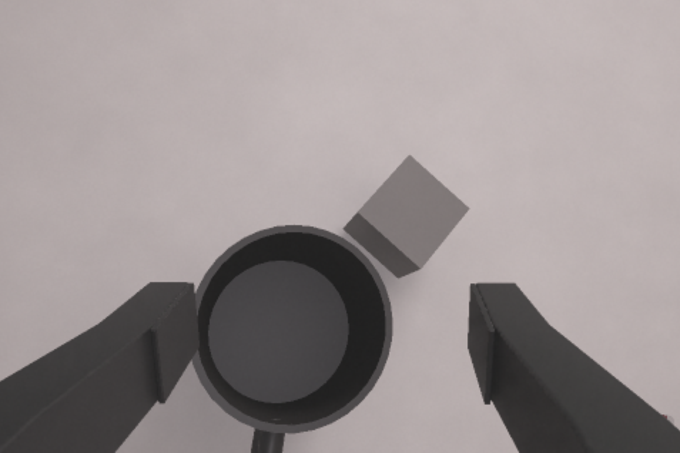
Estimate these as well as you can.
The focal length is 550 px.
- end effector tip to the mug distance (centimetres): 17.3
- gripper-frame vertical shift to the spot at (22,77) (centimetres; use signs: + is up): +4.8
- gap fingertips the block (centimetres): 15.6
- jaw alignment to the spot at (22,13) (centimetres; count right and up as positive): [-19.0, +8.3]
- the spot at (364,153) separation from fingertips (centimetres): 21.1
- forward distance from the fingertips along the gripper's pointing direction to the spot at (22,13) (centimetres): 20.4
